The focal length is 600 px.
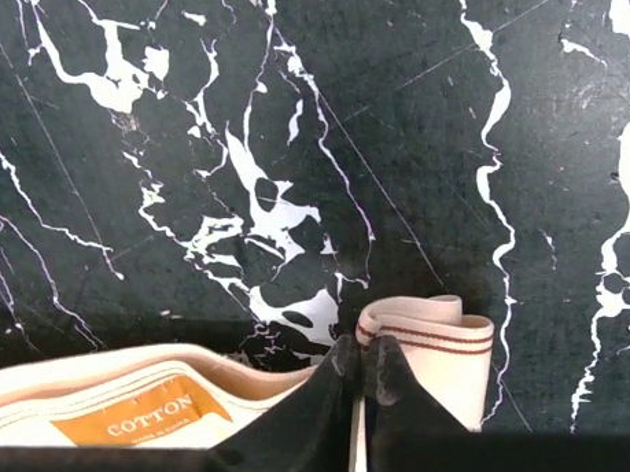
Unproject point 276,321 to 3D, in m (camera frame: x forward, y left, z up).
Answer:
(0.189, 0.012, -0.027)

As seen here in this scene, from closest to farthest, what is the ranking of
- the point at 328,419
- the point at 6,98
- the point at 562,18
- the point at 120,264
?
the point at 328,419 → the point at 562,18 → the point at 6,98 → the point at 120,264

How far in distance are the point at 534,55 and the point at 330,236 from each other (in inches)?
2.80

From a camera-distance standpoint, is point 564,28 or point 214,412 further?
point 214,412

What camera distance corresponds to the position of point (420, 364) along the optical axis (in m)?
0.163

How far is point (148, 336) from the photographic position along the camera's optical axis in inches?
8.01

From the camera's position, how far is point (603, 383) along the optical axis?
17.6 centimetres

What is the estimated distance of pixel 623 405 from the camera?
179mm

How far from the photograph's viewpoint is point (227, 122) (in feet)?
0.519

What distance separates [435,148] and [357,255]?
0.128 ft

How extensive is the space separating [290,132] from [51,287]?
0.098m

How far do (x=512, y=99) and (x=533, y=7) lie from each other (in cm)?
2.1

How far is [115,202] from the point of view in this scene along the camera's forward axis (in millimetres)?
178

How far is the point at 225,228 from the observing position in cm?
17.5

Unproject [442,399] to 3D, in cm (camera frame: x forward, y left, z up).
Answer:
(16.5, -3.7, -4.7)

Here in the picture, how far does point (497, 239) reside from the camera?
15.8 cm

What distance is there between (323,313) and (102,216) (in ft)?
0.229

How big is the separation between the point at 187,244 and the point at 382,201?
60 millimetres

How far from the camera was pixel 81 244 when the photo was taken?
188mm

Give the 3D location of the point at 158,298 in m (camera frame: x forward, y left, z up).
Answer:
(0.194, 0.048, -0.020)

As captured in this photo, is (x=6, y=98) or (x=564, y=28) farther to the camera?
(x=6, y=98)

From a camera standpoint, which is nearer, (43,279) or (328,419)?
(328,419)

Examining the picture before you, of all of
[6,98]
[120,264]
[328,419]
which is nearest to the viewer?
[328,419]
